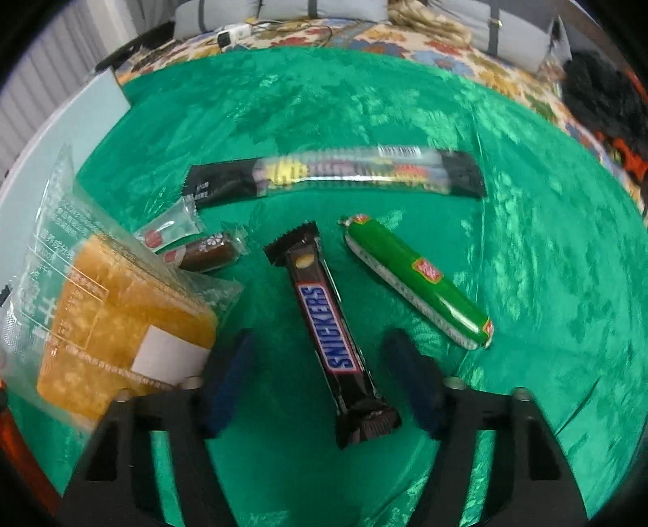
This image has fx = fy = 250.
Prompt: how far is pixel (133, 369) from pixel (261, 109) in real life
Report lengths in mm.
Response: 240

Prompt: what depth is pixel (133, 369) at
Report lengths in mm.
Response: 65

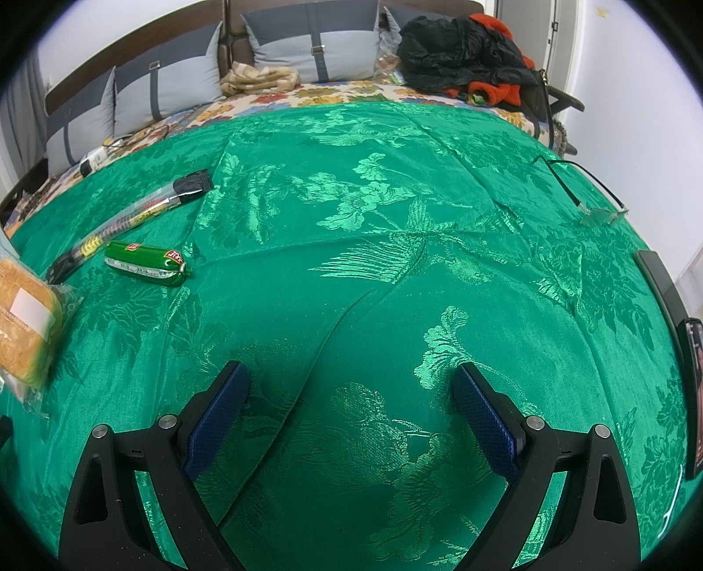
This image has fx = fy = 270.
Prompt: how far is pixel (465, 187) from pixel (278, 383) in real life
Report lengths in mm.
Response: 210

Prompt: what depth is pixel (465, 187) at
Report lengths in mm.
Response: 209

